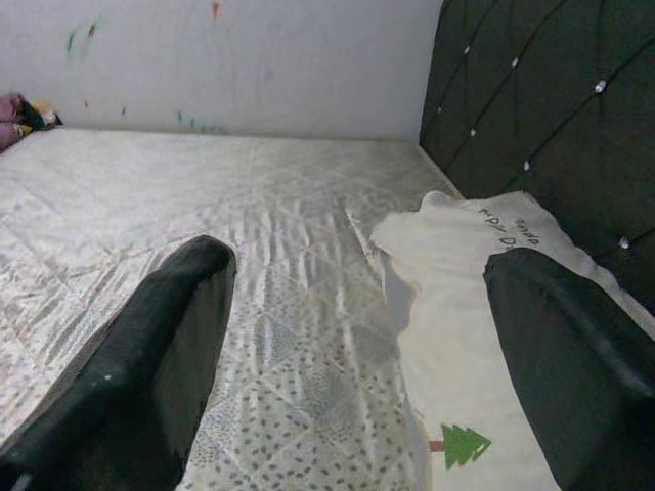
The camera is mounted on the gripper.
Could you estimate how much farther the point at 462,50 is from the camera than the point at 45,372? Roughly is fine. about 58 centimetres
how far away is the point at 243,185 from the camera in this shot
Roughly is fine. about 110 centimetres
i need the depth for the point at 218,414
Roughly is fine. about 51 centimetres
